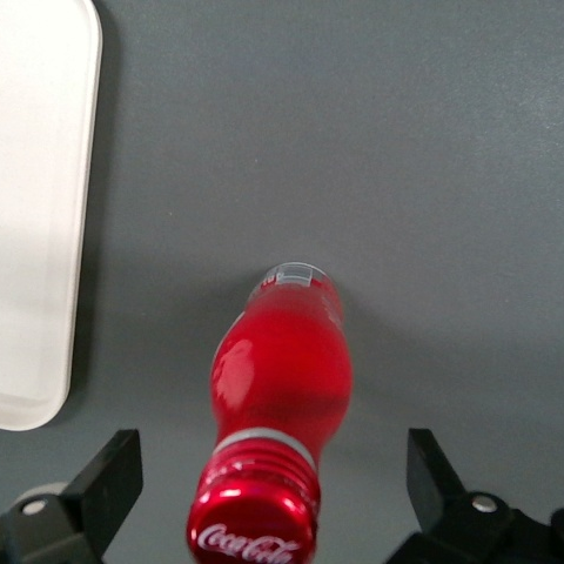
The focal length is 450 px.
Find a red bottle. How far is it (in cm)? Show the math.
Position in the image: (281, 369)
Opposite edges: (213, 407), (337, 427)
Apparent span = sqrt((337 - 213)**2 + (427 - 407)**2) = 126 px
Real span ~ 4.0 cm
Depth = focal length * real span / apparent span = 450 * 4.0 / 126 = 14.3 cm
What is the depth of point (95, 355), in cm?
28.7
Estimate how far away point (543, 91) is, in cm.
25.3
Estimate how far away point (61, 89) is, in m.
0.25
